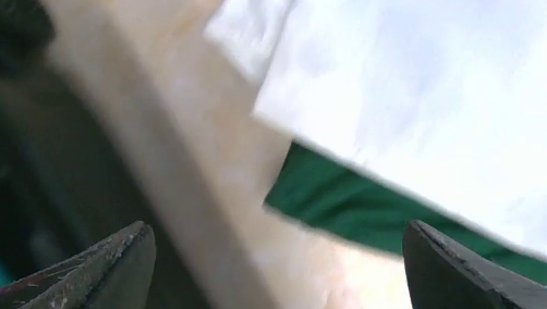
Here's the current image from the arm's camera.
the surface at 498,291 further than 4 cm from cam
Yes
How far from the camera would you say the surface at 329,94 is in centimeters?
29.3
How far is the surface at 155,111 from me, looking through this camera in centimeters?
32.6
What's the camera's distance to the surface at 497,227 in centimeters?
27.0
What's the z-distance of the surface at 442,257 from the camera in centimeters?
11.0
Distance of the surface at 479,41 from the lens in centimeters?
26.4
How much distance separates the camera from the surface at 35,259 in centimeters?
31.2
